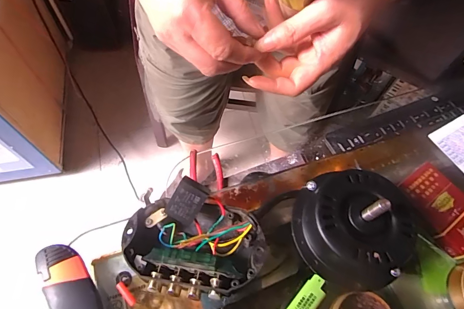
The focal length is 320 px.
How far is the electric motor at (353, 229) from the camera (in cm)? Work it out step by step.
Edge pixels: (291, 229), (417, 229)
Actual size ≈ 10.8 cm
Apparent size = 417 - 291 = 126 px
Distance = focal length * actual size / apparent size = 320 * 10.8 / 126 = 27.4 cm
